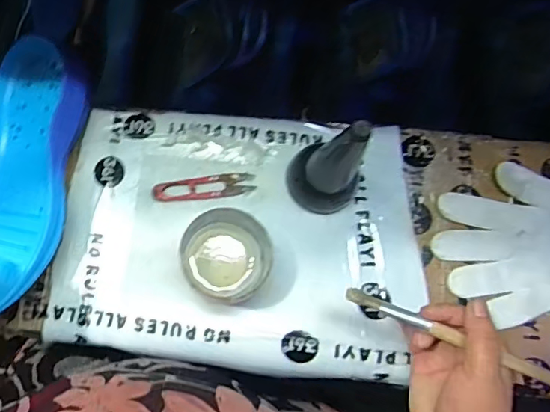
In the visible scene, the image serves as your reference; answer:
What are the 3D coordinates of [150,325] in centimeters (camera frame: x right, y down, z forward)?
(-12.1, 11.4, 45.4)

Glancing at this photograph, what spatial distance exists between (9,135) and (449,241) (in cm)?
44.0

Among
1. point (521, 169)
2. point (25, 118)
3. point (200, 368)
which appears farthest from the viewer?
point (521, 169)

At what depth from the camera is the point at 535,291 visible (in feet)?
1.694

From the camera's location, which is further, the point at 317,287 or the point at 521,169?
the point at 521,169

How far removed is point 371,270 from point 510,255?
13.2 centimetres

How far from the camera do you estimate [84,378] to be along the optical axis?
0.360m

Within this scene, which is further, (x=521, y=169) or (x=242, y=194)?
(x=521, y=169)

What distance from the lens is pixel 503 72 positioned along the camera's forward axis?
632mm

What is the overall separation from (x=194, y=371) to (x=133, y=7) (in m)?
0.438

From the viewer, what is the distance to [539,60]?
2.002ft

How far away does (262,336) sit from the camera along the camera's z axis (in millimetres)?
469

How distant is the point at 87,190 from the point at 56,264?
0.080 m

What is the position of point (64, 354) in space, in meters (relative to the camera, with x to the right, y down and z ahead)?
(-0.227, 0.160, 0.496)

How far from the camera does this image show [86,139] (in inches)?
19.14

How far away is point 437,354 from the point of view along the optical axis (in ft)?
1.478

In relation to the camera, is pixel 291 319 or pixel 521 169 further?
pixel 521 169

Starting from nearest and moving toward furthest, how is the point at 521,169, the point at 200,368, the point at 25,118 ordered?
the point at 25,118, the point at 200,368, the point at 521,169

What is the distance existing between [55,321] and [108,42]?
1.150ft

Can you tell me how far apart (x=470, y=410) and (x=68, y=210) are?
0.383 meters

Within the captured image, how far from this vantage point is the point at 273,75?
0.582 metres

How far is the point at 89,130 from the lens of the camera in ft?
1.604

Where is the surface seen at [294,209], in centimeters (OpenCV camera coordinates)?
(1.6, 0.3, 50.2)
